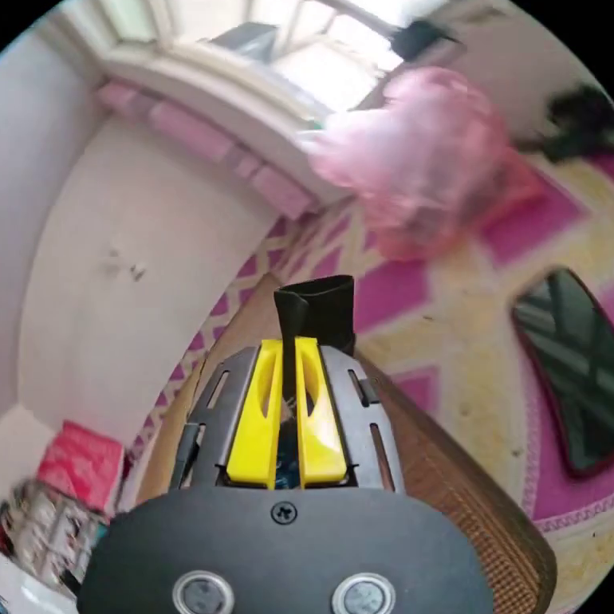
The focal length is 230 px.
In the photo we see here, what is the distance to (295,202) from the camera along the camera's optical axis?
2016mm

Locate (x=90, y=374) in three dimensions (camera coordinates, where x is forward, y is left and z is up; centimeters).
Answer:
(178.7, 249.5, -67.4)

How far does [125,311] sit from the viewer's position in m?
1.848

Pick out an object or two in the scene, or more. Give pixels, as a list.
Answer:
- black cuff (316, 305)

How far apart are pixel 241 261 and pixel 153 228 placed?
956 millimetres

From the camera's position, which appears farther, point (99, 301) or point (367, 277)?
point (99, 301)

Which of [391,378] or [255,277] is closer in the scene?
[391,378]

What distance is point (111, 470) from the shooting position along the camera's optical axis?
5.242ft

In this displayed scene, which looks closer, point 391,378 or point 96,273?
point 391,378

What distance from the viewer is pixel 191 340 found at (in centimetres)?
206.4

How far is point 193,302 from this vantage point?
2049mm

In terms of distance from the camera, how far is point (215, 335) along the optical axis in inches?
83.23

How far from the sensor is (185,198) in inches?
75.54

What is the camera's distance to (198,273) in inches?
80.41

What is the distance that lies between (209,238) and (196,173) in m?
0.704

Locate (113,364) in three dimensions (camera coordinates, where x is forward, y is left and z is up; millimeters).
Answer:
(1859, 2108, -554)

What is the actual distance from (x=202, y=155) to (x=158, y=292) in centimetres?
145.0

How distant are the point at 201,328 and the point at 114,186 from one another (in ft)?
5.931
